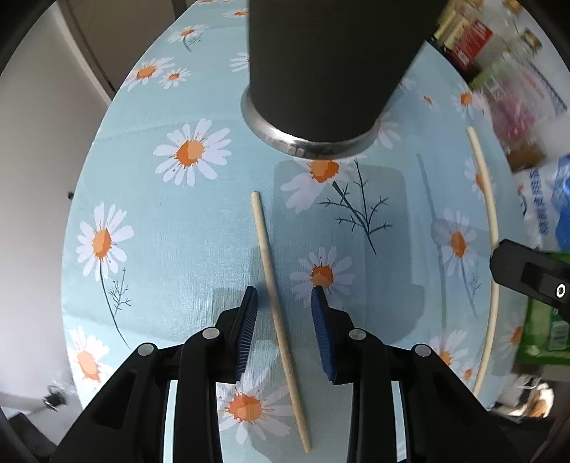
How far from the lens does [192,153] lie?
0.477ft

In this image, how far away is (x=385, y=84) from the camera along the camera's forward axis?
0.094 m

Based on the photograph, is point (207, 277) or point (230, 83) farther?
point (230, 83)

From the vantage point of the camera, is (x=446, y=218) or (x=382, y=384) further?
(x=446, y=218)

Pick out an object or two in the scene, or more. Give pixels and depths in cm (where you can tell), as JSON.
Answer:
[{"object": "loose chopstick", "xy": [276, 303], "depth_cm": 13.0}, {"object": "tablecloth", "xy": [200, 232], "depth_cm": 13.5}, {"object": "held chopstick", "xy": [486, 199]}]

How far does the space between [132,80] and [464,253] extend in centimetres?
39.4

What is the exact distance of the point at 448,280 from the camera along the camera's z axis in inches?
5.63

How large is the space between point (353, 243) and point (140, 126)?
0.673 feet

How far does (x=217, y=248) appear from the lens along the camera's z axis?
13.4 cm

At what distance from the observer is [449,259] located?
5.78 inches

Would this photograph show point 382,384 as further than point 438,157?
No

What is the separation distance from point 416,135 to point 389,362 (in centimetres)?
20.1

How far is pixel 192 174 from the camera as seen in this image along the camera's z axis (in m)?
0.142

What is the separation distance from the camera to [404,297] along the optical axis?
0.137 metres

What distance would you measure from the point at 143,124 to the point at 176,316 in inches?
6.54

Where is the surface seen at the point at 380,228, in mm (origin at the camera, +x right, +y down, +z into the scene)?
(66, -7, 146)

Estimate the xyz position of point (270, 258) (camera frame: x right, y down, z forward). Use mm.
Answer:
(-10, 12, 135)

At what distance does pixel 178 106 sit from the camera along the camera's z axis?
154 mm
